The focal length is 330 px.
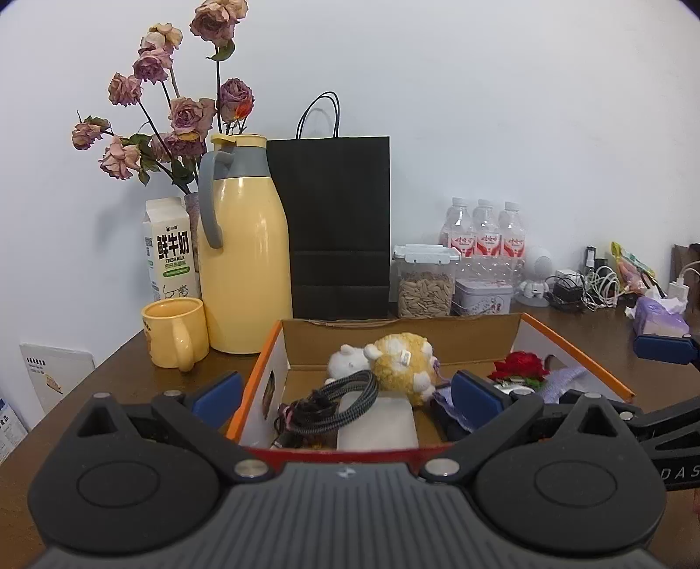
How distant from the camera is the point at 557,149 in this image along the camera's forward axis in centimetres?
61.9

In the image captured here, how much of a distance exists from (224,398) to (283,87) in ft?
2.170

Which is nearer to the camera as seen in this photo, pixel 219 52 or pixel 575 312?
pixel 219 52

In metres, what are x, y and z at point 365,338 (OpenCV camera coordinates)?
(0.022, 0.056, 0.402)

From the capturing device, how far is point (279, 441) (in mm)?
255

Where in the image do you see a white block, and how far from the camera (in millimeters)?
[379, 423], 248 millimeters

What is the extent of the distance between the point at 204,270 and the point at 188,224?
0.135 m

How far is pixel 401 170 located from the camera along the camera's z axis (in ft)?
2.084

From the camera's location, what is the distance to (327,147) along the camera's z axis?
1.711 feet

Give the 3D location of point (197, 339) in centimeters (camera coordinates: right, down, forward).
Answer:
(-20.9, 6.5, 41.7)

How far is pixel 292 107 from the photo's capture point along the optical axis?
0.588 meters

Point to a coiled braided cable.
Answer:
[333,403]

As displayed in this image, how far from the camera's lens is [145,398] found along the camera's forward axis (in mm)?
325

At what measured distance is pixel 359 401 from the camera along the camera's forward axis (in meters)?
0.255

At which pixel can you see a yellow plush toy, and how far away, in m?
[400,361], 0.265 m

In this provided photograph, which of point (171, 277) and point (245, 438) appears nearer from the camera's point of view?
point (245, 438)

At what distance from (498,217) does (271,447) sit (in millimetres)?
639

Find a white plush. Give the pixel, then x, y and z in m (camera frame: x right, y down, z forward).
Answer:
(348,359), at (0.001, 0.070, 0.339)

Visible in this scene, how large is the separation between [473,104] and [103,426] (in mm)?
774

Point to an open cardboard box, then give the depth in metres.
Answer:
(321, 336), 0.399 metres

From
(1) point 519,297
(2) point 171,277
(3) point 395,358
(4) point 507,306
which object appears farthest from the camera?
(1) point 519,297

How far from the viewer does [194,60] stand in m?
0.537
